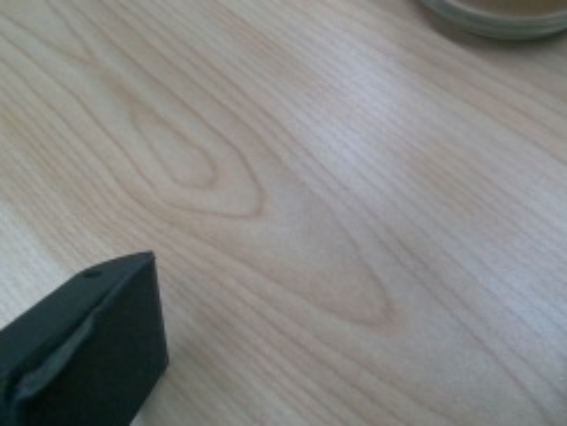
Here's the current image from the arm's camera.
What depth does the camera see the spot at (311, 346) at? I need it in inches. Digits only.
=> 4.8
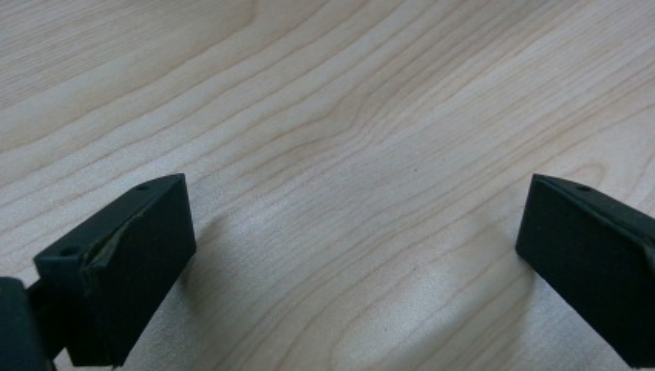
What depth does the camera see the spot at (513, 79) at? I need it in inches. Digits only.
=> 6.0
